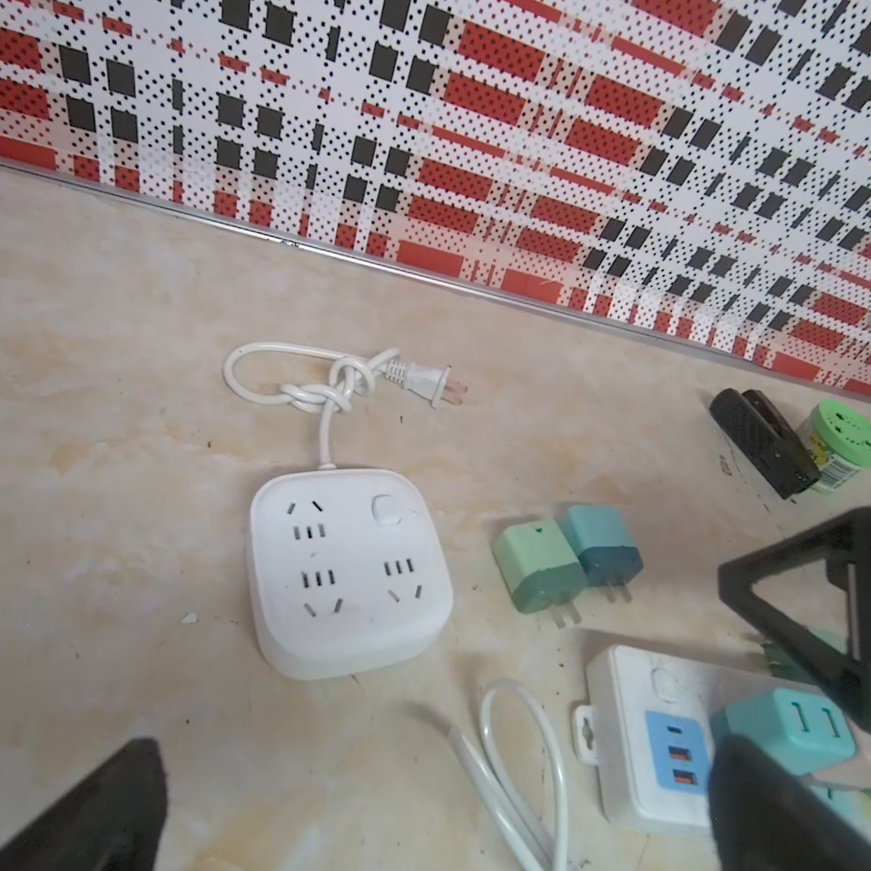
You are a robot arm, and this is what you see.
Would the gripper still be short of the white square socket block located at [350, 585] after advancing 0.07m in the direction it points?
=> yes
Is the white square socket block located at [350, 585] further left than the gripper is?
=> yes
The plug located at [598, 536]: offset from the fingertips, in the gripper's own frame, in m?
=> right: 0.107m, down: 0.116m and forward: 0.234m
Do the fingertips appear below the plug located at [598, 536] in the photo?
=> yes
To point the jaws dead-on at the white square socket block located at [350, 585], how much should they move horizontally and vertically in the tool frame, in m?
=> left: 0.039m and down: 0.089m
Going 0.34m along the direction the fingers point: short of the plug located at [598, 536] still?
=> no
